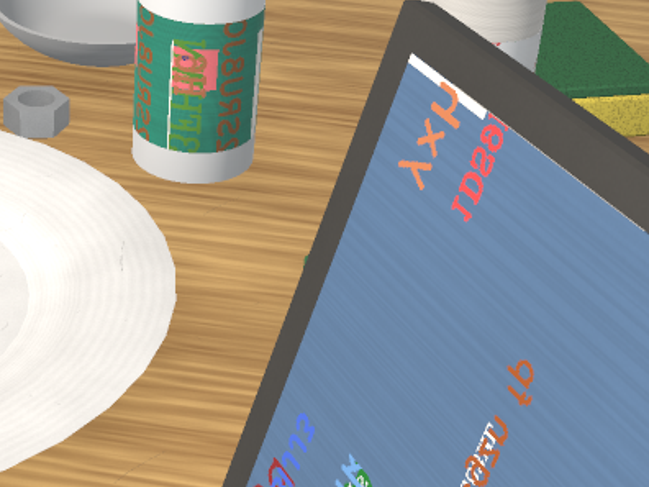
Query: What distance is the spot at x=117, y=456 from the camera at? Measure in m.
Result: 0.497 meters.
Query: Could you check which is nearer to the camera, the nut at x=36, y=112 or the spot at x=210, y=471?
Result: The spot at x=210, y=471.
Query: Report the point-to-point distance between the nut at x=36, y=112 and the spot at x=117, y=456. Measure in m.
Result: 0.220 meters.
